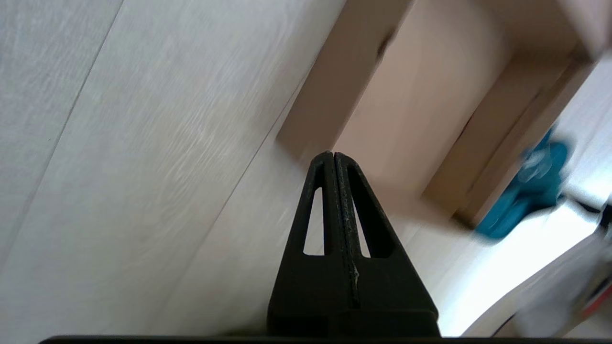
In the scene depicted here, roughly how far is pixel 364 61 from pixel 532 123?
0.311m

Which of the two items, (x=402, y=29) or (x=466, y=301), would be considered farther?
(x=466, y=301)

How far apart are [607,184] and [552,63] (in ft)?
2.214

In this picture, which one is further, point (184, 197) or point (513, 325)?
point (513, 325)

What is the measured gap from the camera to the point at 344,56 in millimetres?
338

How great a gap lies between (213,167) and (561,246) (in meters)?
1.086

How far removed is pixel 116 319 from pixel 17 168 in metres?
0.230

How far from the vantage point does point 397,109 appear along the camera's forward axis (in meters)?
0.460

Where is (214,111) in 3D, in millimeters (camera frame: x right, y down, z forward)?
(-102, -72, 350)

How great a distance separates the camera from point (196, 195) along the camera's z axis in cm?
38.3

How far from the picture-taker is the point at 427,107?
19.00 inches

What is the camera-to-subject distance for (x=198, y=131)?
0.352 metres

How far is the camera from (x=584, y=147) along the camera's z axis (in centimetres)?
73.4

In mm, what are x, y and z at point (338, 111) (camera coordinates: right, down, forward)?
(34, -67, 324)

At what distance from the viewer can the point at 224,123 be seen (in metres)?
0.361

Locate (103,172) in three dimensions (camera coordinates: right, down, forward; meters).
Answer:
(-0.214, -0.004, 0.328)

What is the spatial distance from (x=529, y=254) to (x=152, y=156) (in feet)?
3.235

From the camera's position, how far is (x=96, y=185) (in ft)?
1.085

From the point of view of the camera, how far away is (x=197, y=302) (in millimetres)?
454

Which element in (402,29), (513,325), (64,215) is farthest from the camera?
(513,325)

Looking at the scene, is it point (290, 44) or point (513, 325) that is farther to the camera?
point (513, 325)

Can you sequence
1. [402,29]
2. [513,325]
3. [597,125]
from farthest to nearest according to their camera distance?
[513,325] > [597,125] > [402,29]

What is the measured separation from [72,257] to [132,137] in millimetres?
158
